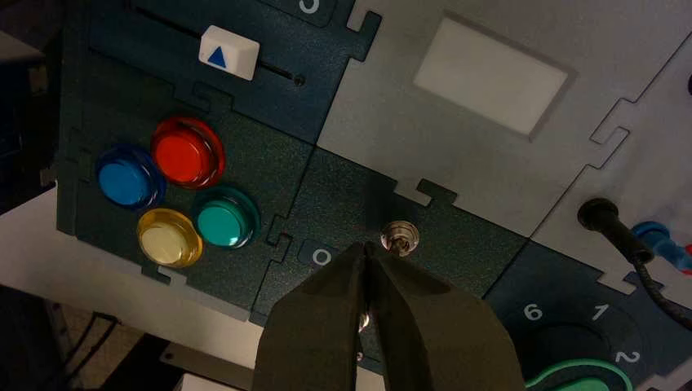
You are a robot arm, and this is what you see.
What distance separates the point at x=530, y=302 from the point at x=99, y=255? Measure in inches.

~8.7 in

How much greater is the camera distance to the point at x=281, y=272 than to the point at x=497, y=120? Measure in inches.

~1.7 in

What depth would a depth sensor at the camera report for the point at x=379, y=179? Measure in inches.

~5.8 in

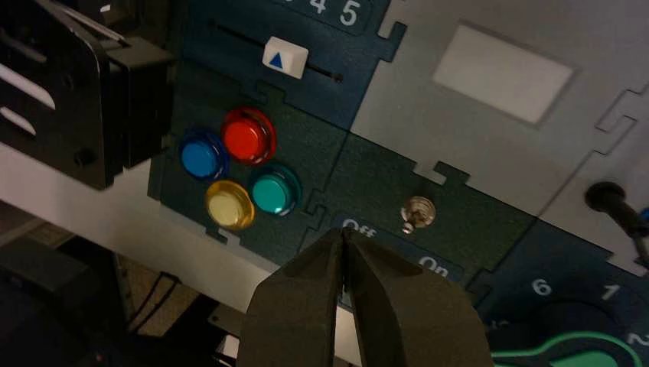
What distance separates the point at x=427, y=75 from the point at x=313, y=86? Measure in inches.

~2.1 in

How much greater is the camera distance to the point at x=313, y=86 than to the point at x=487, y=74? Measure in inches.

~0.9 in

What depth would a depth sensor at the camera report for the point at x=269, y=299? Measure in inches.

~3.0 in

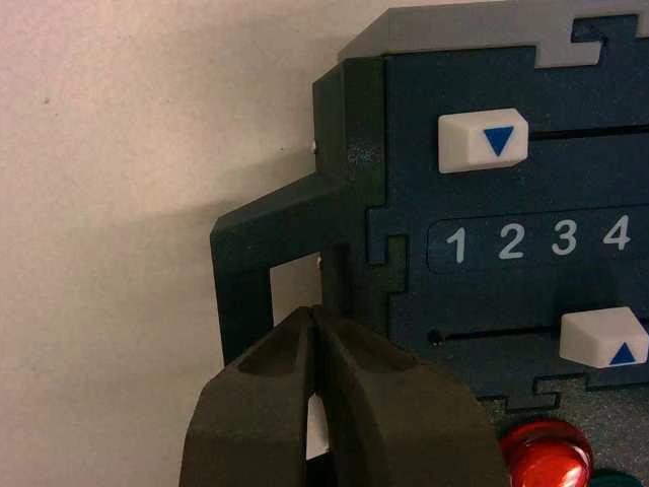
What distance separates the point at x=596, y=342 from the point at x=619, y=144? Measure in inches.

~2.0 in

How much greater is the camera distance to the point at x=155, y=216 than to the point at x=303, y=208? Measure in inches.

~1.8 in

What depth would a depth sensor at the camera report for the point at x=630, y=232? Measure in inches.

~4.9 in

